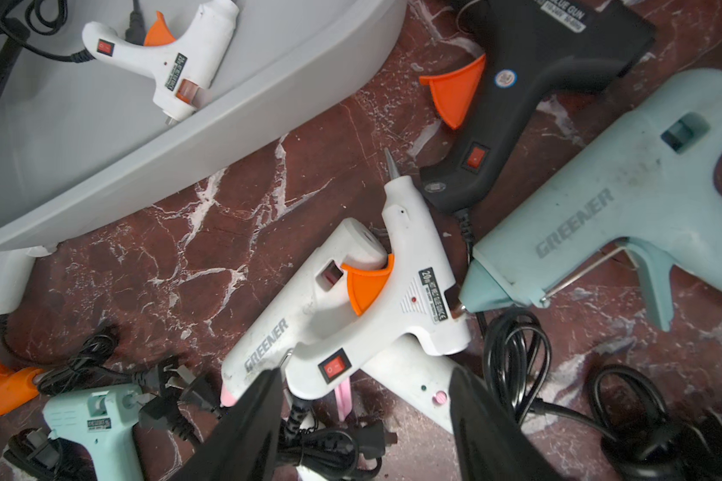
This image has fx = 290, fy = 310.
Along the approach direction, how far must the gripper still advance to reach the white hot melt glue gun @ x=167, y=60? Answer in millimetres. 209
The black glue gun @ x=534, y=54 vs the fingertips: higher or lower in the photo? Higher.
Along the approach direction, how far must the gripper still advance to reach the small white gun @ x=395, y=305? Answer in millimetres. 68
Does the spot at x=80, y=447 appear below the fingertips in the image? Yes.
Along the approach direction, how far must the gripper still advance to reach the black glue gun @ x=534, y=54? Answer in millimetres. 122
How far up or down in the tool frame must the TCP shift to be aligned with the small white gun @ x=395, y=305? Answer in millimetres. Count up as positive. -29
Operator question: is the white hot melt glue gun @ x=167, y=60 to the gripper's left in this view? Yes.
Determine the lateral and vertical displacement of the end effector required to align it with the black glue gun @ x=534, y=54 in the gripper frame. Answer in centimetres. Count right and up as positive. +9.4, +9.2
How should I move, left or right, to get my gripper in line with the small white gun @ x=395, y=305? right
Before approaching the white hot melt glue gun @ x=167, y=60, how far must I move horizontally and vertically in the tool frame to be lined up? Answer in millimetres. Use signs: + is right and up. -167, +90
